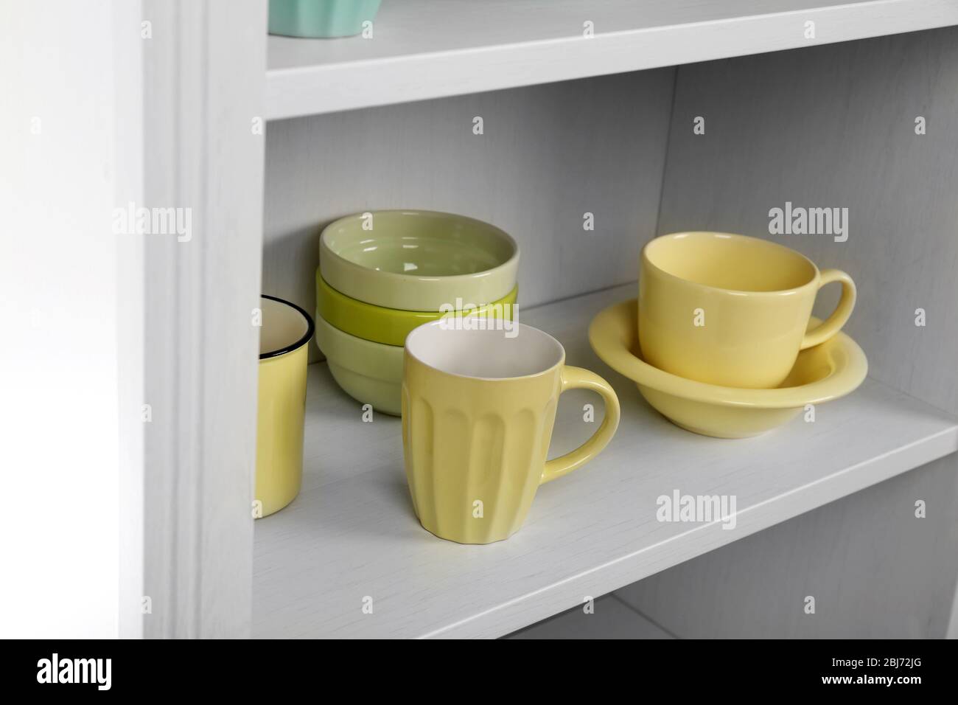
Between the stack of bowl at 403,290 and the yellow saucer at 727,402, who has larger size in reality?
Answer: the yellow saucer
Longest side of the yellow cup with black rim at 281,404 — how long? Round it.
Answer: approximately 11 centimetres
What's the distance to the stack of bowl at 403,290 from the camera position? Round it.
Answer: approximately 98 centimetres
